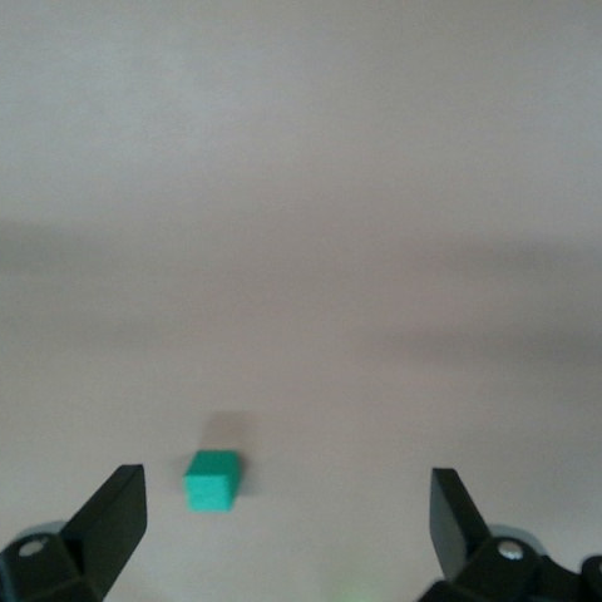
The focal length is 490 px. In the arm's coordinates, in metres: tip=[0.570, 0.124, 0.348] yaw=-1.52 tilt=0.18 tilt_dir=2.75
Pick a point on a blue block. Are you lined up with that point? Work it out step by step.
Blue block: pixel (212, 477)
Going straight down, the gripper lands at: (337, 267)
Gap right in the image ≈ -0.138 m
Gap up in the image ≈ -0.229 m
Image right, in the arm's axes = (cos(yaw), sin(yaw)) = (cos(-1.52), sin(-1.52)) = (0.051, -0.999)
Image up, in the arm's axes = (-sin(yaw), cos(yaw)) = (0.999, 0.051)
Move = gap right · image right + gap up · image up = -0.138 · (0.051, -0.999) + (-0.229) · (0.999, 0.051) = (-0.236, 0.126) m
Goal = tip + move = (0.570, 0.124) + (-0.236, 0.126) = (0.334, 0.250) m
Distance to move = √((-0.236)² + 0.126²) = 0.268 m
Lined up (within 0.02 m)? 0.268 ≥ 0.02, so no
